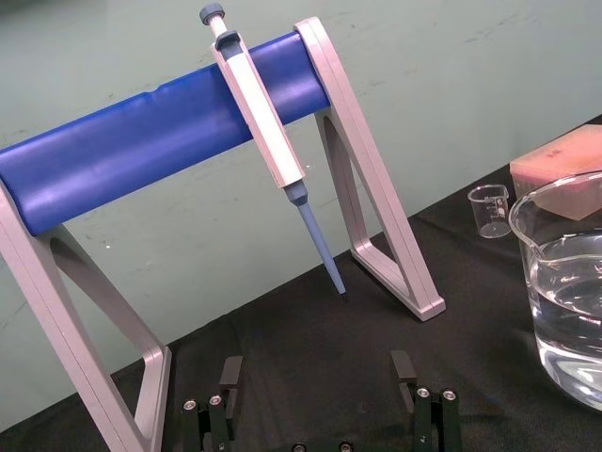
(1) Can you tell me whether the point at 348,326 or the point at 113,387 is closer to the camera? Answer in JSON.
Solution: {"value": "point at 113,387"}
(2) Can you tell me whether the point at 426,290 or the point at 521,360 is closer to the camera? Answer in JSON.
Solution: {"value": "point at 521,360"}
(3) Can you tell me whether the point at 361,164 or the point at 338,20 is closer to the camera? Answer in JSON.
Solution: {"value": "point at 361,164"}
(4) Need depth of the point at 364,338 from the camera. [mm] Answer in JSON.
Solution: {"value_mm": 324}
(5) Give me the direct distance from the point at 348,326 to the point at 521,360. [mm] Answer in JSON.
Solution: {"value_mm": 143}
